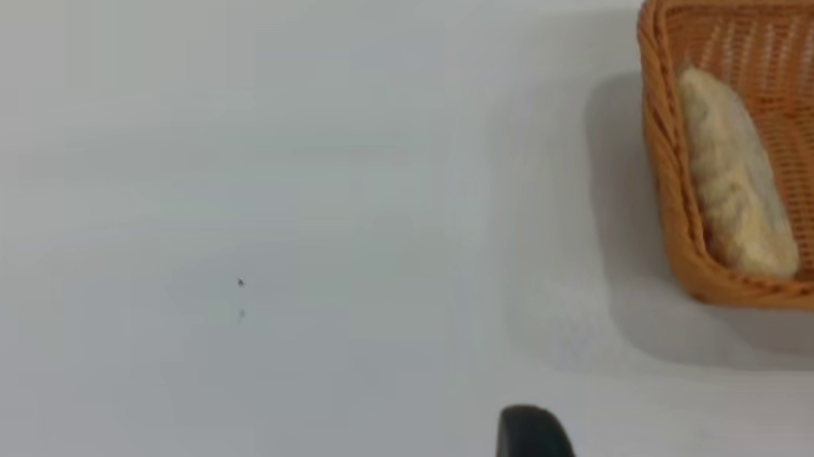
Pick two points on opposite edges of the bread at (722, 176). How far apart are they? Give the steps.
Physical size ≈ 4.5 cm
Edge pixels: (692, 186), (770, 161)
Apparent size = √((770 - 692)² + (186 - 161)²) = 82 px
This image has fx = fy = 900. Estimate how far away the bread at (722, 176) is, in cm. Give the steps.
Distance = focal length · physical size / apparent size = 900 · 4.5 / 82 = 49.4 cm
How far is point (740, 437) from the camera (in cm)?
49.4
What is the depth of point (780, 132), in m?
0.56
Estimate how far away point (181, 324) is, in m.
0.53
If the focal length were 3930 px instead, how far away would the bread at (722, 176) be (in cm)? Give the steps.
Distance = focal length · physical size / apparent size = 3930 · 4.5 / 82 = 215.7 cm
